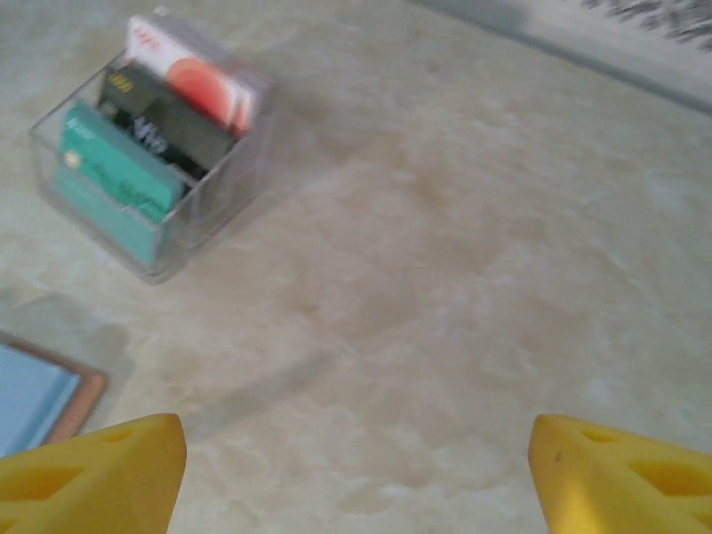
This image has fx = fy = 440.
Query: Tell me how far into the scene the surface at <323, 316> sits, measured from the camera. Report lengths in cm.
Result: 27.9 cm
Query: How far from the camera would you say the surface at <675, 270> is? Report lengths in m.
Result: 0.340 m
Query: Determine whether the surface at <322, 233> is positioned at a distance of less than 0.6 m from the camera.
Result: yes
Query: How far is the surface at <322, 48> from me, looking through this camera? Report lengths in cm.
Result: 38.6 cm
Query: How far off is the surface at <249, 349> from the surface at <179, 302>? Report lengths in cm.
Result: 5.3 cm
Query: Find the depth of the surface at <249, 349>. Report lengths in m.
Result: 0.262 m
